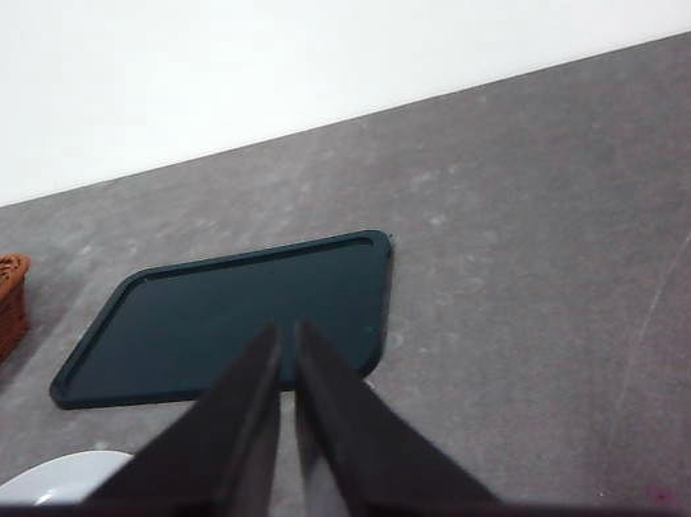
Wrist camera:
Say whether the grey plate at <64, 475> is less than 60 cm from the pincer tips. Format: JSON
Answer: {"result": true}
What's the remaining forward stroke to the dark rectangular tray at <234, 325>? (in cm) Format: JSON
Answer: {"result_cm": 29.3}
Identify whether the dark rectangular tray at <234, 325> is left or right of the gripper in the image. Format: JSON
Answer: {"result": "left"}
